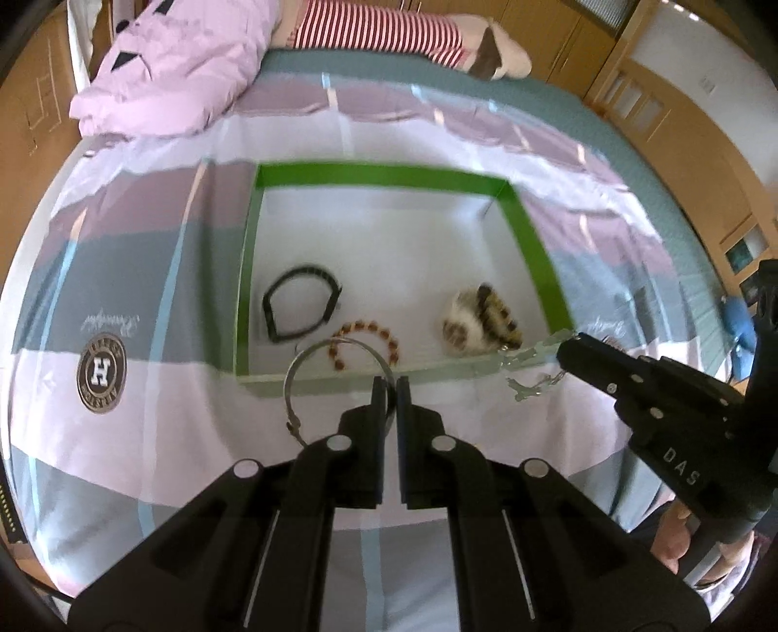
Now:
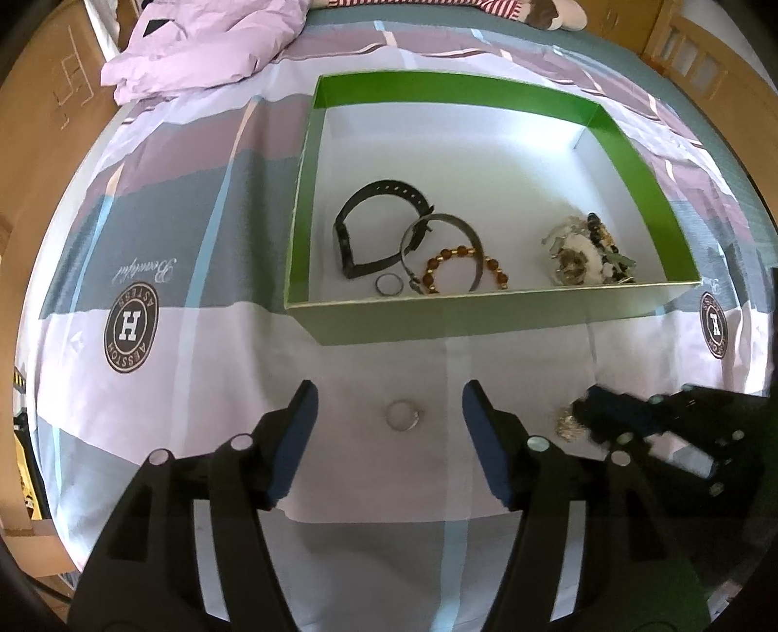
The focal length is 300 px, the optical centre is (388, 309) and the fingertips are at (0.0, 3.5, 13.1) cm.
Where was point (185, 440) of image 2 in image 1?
[155, 471]
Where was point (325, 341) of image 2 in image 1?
[261, 395]
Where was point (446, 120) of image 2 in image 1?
[369, 197]
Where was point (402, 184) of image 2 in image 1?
[318, 270]
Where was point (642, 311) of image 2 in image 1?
[523, 365]
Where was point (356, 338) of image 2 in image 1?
[283, 393]
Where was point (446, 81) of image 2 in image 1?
[369, 171]
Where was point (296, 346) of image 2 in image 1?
[241, 398]
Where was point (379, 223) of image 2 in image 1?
[299, 298]
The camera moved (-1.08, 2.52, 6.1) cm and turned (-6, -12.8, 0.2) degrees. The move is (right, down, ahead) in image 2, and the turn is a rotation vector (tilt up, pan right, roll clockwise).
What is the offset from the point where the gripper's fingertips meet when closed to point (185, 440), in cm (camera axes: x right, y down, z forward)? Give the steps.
Same point in image 1: (155, 471)
Lens distortion: too large to triangulate
Depth ≈ 15.9 cm
Right of the camera ≈ -14.2 cm
Down from the camera ≈ 9.2 cm
Offset = (right, down, depth) - fingertips = (-14.2, 9.2, 15.9) - (0.0, 3.5, 13.1) = (-14.2, 5.7, 2.8) cm
If I closed now, would that point be between the fingertips? no
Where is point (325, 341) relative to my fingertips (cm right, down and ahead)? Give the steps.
Same point in image 1: (261, 395)
Lens distortion: too large to triangulate
Depth ≈ 17.5 cm
Right of the camera = (x - centre x) × depth / focal length = (325 - 388) × 17.5 / 300 = -3.7 cm
Down from the camera = (y - centre y) × depth / focal length = (341 - 309) × 17.5 / 300 = 1.9 cm
Offset = (right, down, depth) - fingertips = (-3.7, 1.9, 17.5) - (0.0, 3.5, 13.1) = (-3.7, -1.6, 4.4) cm
If I closed now, would that point be between the fingertips? no
